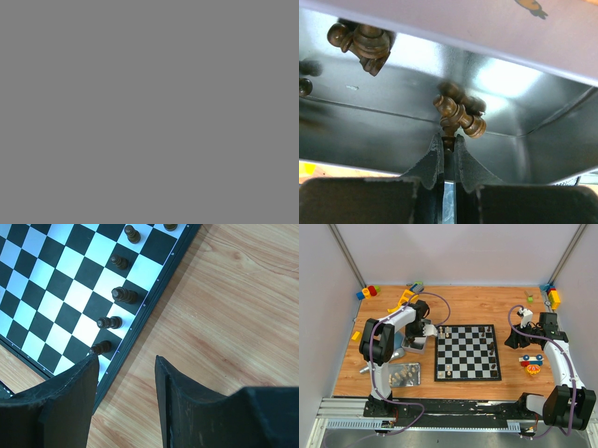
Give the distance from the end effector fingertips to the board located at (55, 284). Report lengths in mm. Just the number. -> 205
